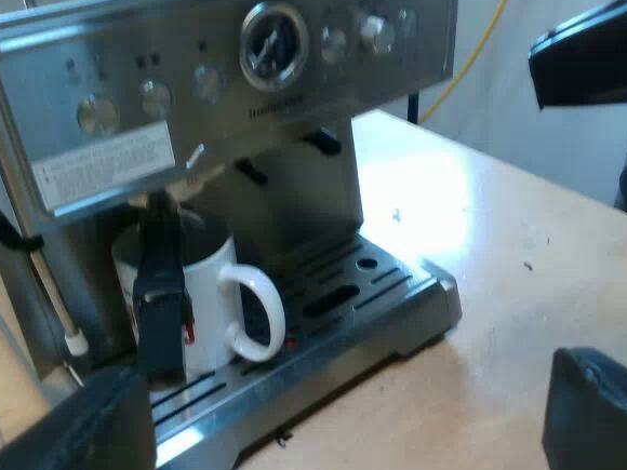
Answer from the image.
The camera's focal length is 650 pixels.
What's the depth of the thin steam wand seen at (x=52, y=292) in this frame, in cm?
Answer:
about 44.1 cm
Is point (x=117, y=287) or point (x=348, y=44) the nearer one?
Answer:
point (x=348, y=44)
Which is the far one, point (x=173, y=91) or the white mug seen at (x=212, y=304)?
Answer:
the white mug seen at (x=212, y=304)
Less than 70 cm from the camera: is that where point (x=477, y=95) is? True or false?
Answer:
false
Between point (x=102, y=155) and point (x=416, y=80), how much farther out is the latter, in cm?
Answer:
about 12.2 cm
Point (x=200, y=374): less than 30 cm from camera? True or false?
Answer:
false
